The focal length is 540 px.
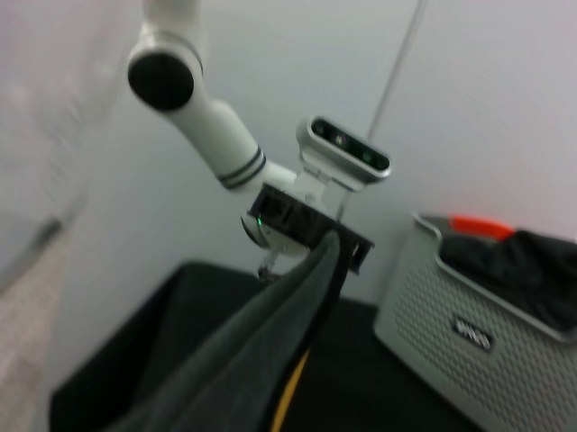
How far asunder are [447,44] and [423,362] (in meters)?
0.438

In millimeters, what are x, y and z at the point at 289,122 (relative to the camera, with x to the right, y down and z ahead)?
(-7, -135, 777)

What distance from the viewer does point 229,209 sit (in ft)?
2.719

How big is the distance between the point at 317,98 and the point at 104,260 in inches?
15.71

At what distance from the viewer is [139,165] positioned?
798 mm

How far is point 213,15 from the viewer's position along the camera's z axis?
73.0 cm

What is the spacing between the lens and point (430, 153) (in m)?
0.815

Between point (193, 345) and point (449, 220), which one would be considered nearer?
point (193, 345)

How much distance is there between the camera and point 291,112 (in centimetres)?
77.4

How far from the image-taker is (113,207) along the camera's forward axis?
0.809 metres

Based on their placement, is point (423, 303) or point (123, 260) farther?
point (123, 260)

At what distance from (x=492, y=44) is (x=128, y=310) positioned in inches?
26.30

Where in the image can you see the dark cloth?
[514, 256]

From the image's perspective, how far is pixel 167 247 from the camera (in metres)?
0.832

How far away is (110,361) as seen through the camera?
738 mm

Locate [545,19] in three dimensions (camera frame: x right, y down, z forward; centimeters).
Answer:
(35.6, -28.2, 78.1)

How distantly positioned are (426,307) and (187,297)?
12.23 inches
